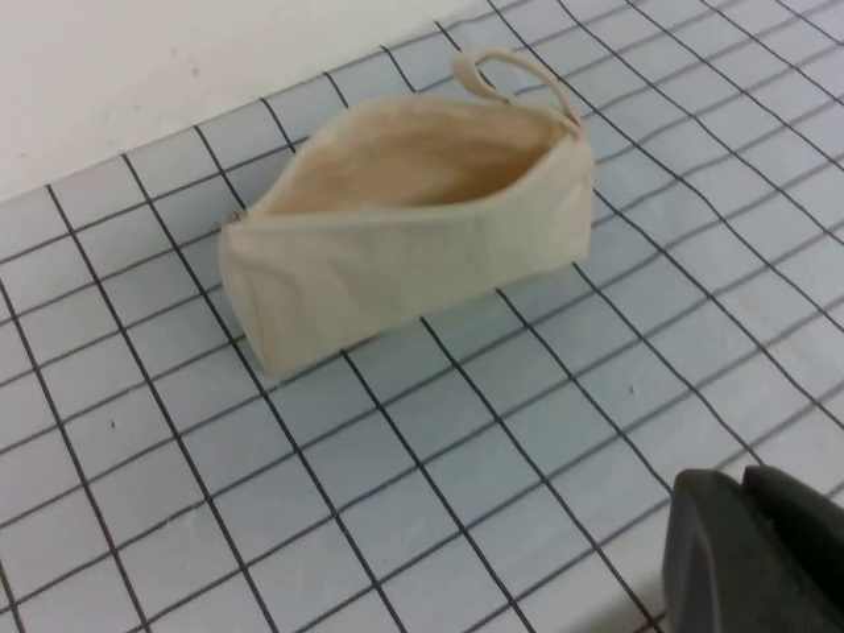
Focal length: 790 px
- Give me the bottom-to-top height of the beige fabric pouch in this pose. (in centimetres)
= 10.2
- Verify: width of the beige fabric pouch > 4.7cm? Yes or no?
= Yes
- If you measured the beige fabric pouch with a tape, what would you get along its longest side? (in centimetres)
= 19.9
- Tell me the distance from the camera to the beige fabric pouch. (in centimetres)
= 37.3
